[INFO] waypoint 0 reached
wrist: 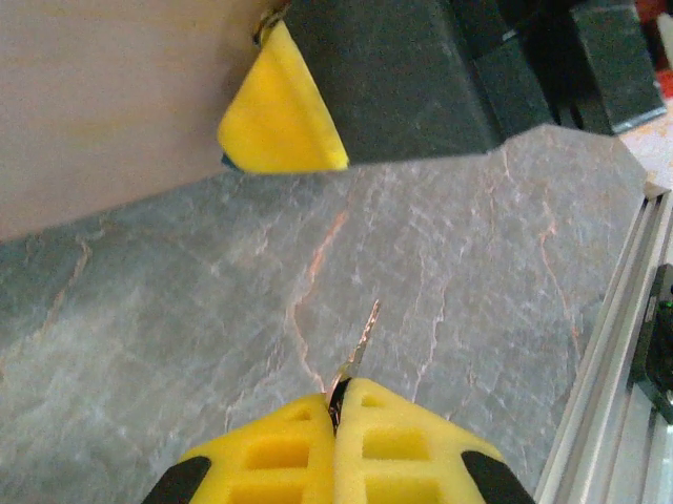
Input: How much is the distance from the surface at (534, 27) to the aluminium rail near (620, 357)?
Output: around 35.2 cm
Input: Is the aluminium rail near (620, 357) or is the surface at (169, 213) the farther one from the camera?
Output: the aluminium rail near (620, 357)
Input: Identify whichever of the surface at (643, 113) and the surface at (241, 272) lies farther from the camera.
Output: the surface at (241, 272)
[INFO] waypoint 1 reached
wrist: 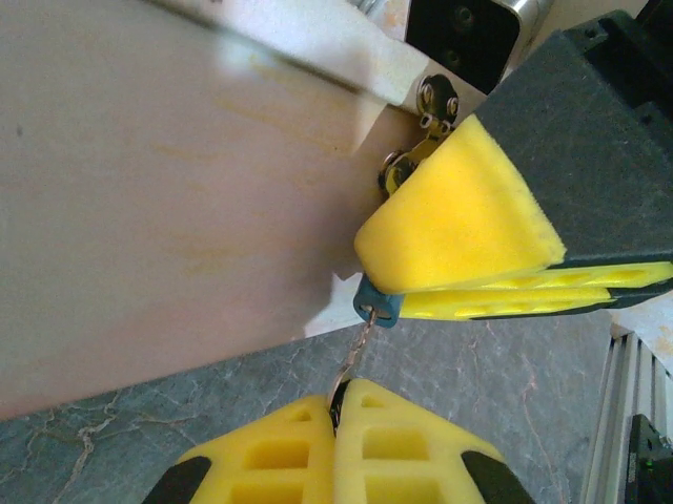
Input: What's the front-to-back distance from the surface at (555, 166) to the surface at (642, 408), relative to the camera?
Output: around 42.0 cm
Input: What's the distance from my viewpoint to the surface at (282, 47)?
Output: around 7.2 cm
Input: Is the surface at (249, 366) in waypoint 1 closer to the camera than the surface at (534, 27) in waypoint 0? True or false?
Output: false
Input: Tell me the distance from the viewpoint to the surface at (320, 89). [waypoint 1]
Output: around 8.4 cm
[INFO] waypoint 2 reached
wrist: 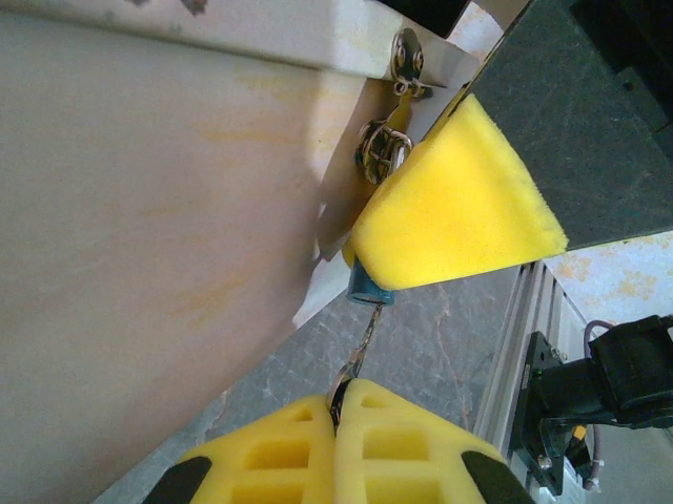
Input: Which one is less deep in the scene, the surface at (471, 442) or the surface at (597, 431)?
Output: the surface at (471, 442)
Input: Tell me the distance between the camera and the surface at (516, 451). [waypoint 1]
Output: around 31.3 cm
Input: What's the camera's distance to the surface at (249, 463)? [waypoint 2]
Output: around 6.8 cm
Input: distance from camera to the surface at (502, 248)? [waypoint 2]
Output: around 8.1 cm
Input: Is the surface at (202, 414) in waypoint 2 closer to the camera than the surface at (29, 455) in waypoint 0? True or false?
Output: false
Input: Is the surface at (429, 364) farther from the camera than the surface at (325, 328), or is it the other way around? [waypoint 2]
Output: the surface at (429, 364)
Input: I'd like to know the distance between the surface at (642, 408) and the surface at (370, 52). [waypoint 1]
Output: around 59.5 cm
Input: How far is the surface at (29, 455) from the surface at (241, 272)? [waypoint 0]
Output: around 10.1 cm
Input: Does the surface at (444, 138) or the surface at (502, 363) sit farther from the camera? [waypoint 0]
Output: the surface at (502, 363)
